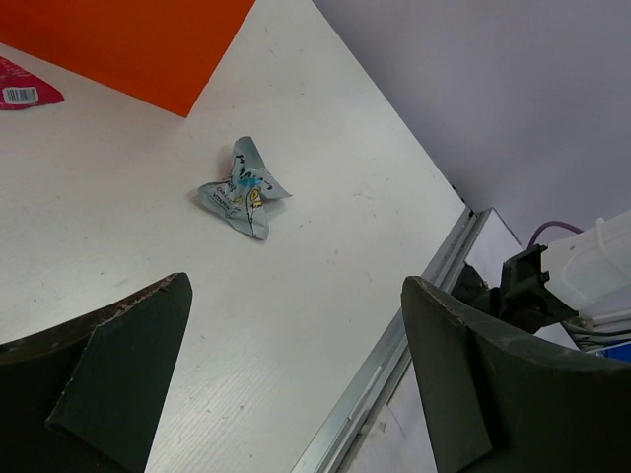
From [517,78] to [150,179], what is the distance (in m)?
0.571

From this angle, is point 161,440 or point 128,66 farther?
point 128,66

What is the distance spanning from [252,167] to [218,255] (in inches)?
4.33

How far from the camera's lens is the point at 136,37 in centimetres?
31.8

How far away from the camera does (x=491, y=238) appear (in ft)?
2.265

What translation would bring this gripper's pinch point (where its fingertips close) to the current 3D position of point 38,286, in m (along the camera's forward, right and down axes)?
(0.121, -0.185, 0.016)

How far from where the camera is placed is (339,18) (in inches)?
27.35

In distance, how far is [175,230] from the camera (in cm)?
34.8

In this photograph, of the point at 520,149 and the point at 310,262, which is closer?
the point at 310,262

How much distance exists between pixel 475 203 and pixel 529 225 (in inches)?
4.05

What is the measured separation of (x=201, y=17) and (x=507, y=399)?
13.15 inches

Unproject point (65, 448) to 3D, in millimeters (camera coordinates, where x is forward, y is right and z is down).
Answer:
(77, -49, 42)

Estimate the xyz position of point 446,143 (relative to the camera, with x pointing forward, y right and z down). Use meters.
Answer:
(0.710, 0.254, -0.178)

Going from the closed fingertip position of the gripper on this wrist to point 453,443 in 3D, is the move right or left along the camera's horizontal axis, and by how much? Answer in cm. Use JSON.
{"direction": "right", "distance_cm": 4.2}

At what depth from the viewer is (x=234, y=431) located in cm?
30.9

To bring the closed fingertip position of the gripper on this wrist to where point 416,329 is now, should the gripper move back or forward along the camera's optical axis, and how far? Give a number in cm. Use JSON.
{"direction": "back", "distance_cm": 2.0}

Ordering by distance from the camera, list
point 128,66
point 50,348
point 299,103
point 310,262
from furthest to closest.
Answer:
1. point 299,103
2. point 310,262
3. point 128,66
4. point 50,348

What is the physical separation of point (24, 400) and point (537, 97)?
0.720 meters

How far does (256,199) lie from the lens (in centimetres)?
38.5

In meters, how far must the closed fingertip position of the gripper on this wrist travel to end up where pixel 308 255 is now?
0.278

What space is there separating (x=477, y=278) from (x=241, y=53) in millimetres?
471

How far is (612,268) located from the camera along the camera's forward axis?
37.4 centimetres

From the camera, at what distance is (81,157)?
1.061 feet

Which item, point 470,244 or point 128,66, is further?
point 470,244

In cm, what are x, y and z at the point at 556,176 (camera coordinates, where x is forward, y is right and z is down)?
(64.5, 41.8, -10.7)

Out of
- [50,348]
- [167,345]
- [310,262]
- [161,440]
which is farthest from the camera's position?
[310,262]

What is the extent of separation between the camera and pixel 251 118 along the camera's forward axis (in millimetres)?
461
